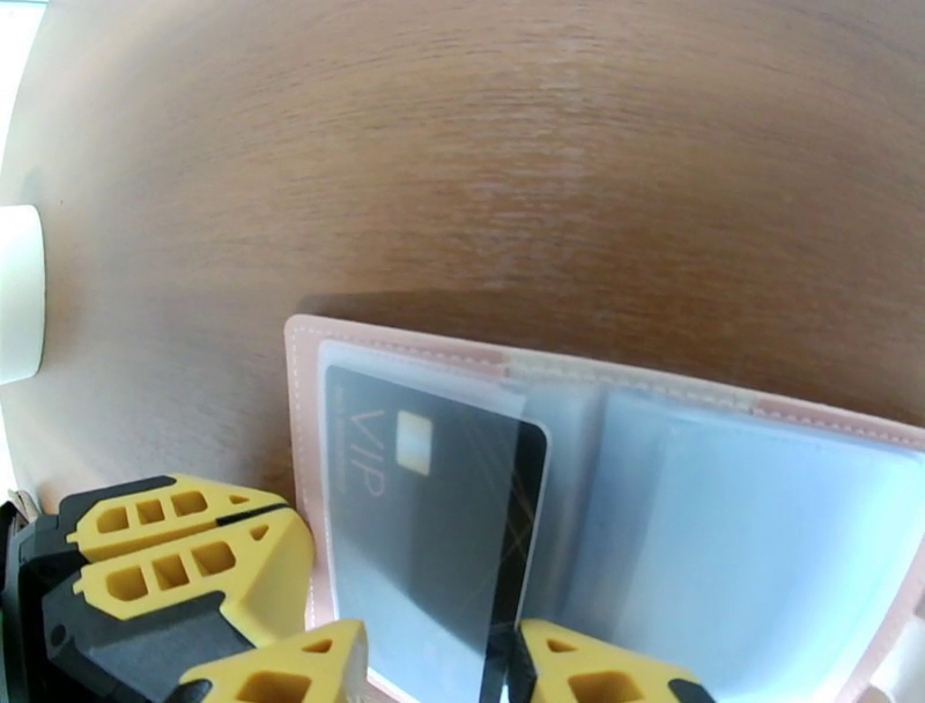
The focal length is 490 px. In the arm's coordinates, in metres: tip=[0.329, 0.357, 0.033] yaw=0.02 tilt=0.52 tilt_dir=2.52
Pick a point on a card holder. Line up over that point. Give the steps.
Card holder: pixel (727, 533)
Spot straight below the gripper: (487, 598)
Gap right in the picture ≈ 0.048 m
Gap up in the picture ≈ 0.021 m
Picture right, in the arm's axes = (cos(yaw), sin(yaw)) = (cos(0.02), sin(0.02)) = (1.000, 0.020)
Picture up, in the arm's axes = (-sin(yaw), cos(yaw)) = (-0.020, 1.000)
Move = gap right · picture right + gap up · picture up = 0.048 · (1.000, 0.020) + 0.021 · (-0.020, 1.000) = (0.048, 0.022) m
Target = tip + move = (0.329, 0.357) + (0.048, 0.022) = (0.377, 0.379) m
Length of the move = √(0.048² + 0.022²) = 0.053 m
Lined up already (within 0.02 m)? 0.053 ≥ 0.02, so no
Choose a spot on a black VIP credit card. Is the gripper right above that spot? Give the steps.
Black VIP credit card: pixel (435, 479)
Spot straight below the gripper: (487, 598)
Gap right in the picture ≈ -0.013 m
Gap up in the picture ≈ 0.026 m
Picture right, in the arm's axes = (cos(yaw), sin(yaw)) = (cos(0.02), sin(0.02)) = (1.000, 0.020)
Picture up, in the arm's axes = (-sin(yaw), cos(yaw)) = (-0.020, 1.000)
Move = gap right · picture right + gap up · picture up = -0.013 · (1.000, 0.020) + 0.026 · (-0.020, 1.000) = (-0.014, 0.026) m
Target = tip + move = (0.329, 0.357) + (-0.014, 0.026) = (0.315, 0.383) m
Length of the move = √((-0.014)² + 0.026²) = 0.030 m
Lined up (within 0.02 m)? 0.030 ≥ 0.02, so no
